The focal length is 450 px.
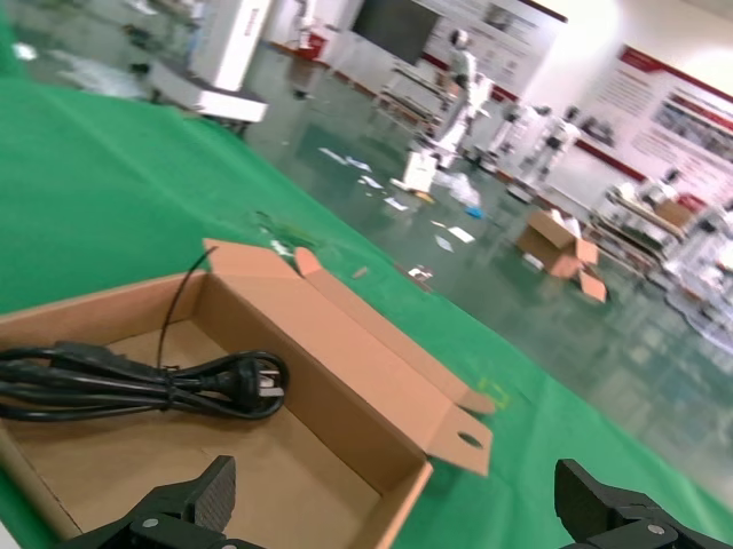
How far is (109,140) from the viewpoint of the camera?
595mm

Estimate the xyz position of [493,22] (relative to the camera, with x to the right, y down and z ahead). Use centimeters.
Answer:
(166.0, -342.1, 594.8)

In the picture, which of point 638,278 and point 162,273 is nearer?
point 162,273

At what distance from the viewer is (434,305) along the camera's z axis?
663 millimetres

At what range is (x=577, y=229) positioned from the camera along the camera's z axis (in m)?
3.99

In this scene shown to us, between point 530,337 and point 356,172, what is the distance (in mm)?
2026

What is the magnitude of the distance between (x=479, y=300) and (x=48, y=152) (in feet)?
8.81

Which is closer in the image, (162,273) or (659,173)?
(162,273)

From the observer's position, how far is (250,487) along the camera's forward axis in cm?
29.7

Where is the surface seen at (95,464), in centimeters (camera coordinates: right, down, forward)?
(-16.0, 11.0, 26.1)

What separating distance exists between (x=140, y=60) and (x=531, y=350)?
11.736 feet

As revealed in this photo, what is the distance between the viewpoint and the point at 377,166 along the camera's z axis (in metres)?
4.25

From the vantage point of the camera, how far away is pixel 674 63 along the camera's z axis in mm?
5242

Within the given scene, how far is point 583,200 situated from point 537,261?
237.0 centimetres

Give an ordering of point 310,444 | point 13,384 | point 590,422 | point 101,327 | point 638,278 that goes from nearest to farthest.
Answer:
point 13,384 < point 101,327 < point 310,444 < point 590,422 < point 638,278

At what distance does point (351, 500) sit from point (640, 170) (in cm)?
635.8

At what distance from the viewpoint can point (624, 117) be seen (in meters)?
5.50

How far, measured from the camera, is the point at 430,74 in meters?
6.25

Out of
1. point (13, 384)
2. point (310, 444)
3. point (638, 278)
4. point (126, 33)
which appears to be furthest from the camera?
point (638, 278)

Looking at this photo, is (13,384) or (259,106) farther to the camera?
(259,106)

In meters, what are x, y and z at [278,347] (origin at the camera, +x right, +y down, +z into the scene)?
(-0.073, 0.056, 0.362)

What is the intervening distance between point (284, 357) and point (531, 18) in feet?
22.21

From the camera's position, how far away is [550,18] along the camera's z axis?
18.684ft
